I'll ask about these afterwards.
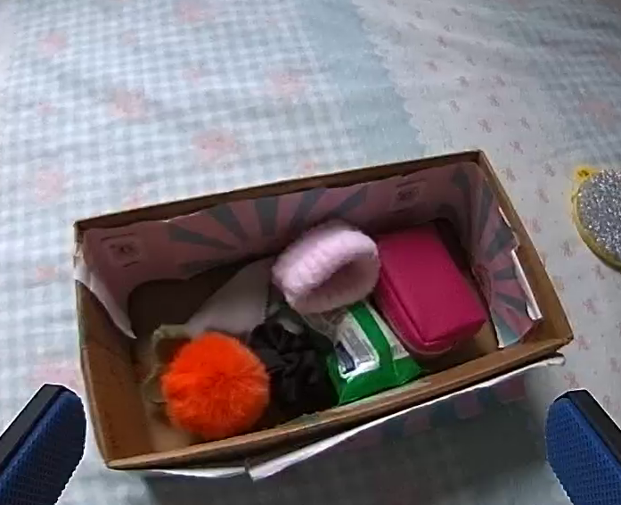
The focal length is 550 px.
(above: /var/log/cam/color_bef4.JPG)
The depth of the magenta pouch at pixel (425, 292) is 40.9cm.
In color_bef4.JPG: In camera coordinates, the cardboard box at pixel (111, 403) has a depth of 32.8cm.
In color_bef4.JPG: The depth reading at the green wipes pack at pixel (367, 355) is 39.6cm.
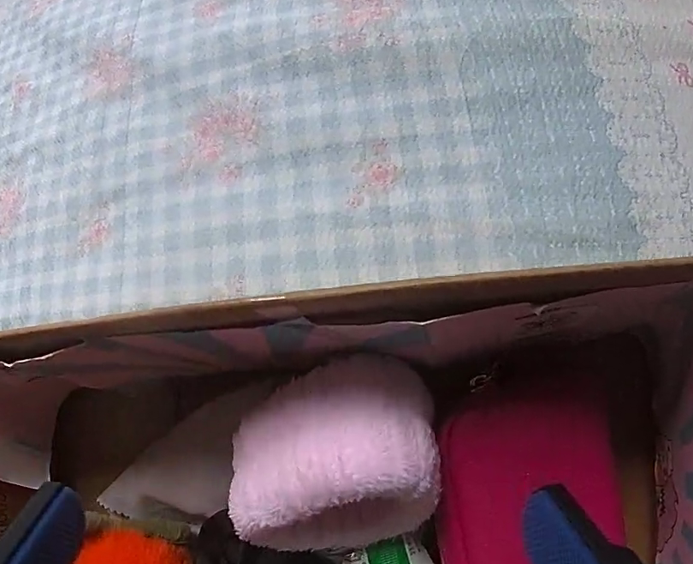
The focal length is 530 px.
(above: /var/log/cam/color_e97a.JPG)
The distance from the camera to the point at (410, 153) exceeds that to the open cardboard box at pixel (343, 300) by 10.9cm.
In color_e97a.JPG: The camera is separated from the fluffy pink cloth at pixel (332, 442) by 15.3cm.
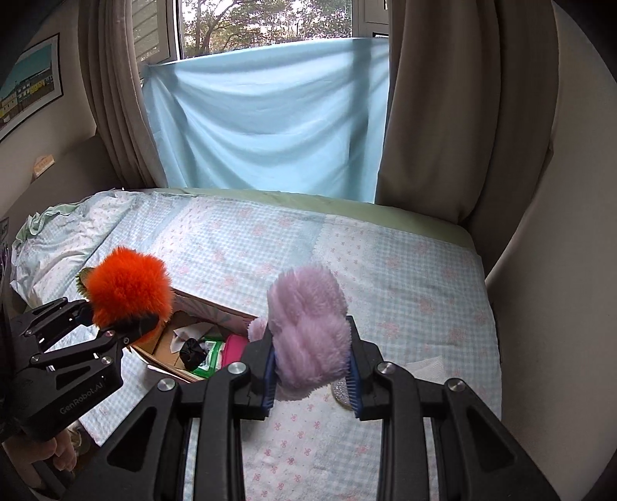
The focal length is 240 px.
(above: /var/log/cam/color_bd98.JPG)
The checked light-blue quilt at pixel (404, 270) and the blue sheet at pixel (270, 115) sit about 82.0cm from each other.
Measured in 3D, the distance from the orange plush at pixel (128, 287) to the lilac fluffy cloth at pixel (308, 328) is 12.1cm.
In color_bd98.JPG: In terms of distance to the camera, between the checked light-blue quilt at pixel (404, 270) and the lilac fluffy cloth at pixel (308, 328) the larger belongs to the checked light-blue quilt.
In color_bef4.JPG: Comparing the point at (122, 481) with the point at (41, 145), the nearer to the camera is the point at (122, 481).
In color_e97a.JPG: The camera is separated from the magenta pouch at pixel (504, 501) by 15.9cm.
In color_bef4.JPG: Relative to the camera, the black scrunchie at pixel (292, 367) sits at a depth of 38.2cm.
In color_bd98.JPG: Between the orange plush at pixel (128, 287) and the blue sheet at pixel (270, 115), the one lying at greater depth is the blue sheet.
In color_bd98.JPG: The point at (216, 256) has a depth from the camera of 68.4cm.
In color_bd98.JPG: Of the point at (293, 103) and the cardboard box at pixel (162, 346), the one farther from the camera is the point at (293, 103).
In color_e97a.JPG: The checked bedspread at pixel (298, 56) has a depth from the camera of 26.9cm.
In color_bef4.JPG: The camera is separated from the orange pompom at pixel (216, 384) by 34.7cm.
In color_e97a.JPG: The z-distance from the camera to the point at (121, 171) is 28.2cm.
